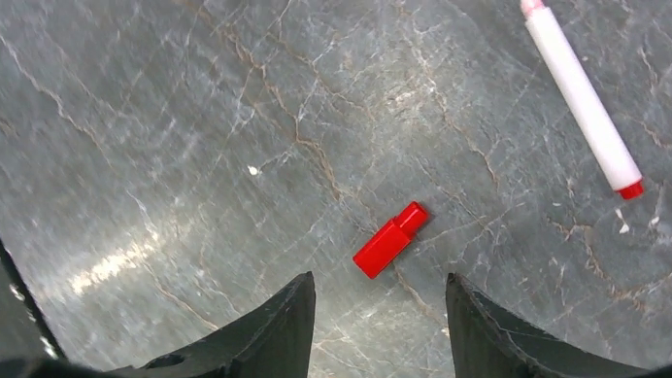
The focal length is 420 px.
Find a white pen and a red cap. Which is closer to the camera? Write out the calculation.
White pen: pixel (615, 159), depth ~ 14.3 cm
Red cap: pixel (391, 238), depth ~ 16.4 cm
Comparison: 14.3 < 16.4
Closer to the camera: white pen
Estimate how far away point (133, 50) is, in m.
0.19
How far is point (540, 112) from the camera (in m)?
0.15
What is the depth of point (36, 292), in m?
0.23
